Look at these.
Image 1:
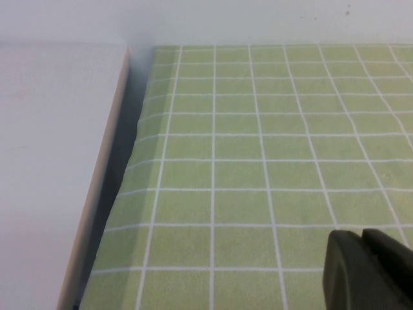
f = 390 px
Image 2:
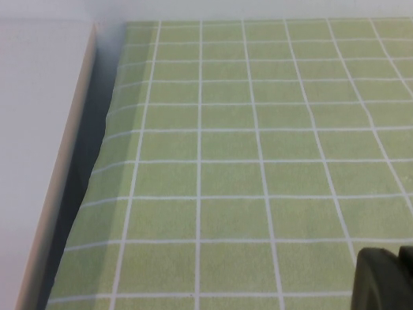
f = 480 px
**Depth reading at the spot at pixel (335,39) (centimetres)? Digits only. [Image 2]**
52.7

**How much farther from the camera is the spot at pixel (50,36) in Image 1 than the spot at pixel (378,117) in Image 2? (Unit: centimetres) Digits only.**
15.6

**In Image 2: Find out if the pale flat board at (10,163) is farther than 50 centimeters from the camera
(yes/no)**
no

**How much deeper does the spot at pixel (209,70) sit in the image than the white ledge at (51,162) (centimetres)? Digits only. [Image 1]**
13.2

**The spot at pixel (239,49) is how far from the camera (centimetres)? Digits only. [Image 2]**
51.4

